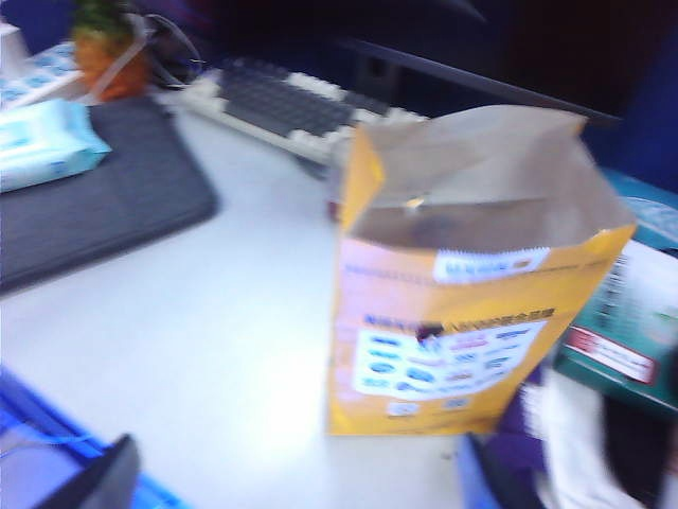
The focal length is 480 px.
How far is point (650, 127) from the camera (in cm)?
60.4
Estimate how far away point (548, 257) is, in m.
0.24
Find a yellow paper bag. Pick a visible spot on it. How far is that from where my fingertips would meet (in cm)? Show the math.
Where the fingertips would meet: pixel (300, 440), depth ≈ 9.6 cm
Yellow paper bag: pixel (466, 287), depth ≈ 24.7 cm
Forward = object depth - fingertip depth = 24.7 - 9.6 = 15.1 cm
Right of the fingertips ≈ 7.1 cm
Down from the fingertips ≈ -1.9 cm
Total distance = √(forward² + right² + down²) = √(15.1² + 7.1² + (-1.9)²) = 16.8 cm
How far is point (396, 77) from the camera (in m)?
0.69
